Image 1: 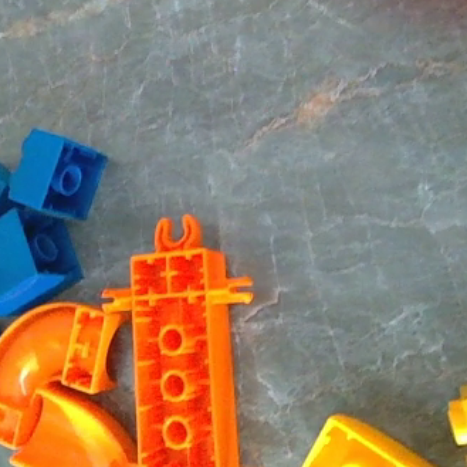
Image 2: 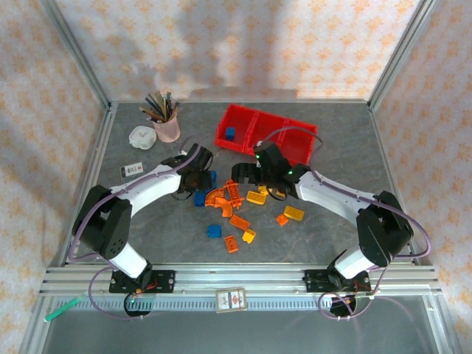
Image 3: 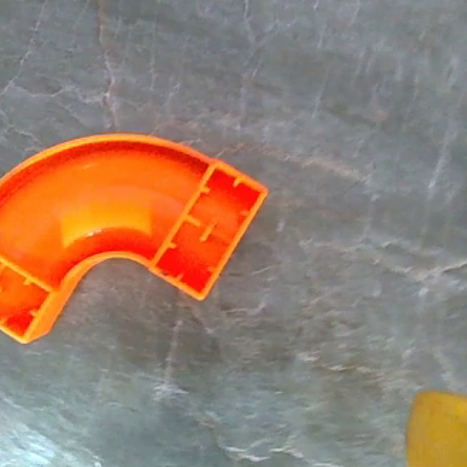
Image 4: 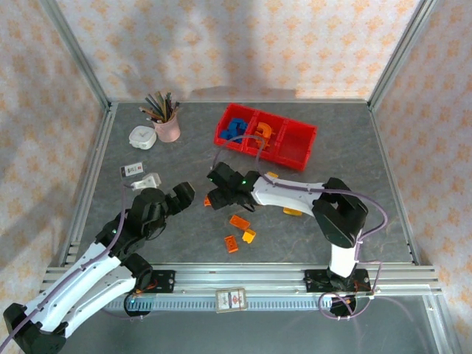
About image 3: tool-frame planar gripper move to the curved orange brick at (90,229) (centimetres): left 2.7; up 0.5
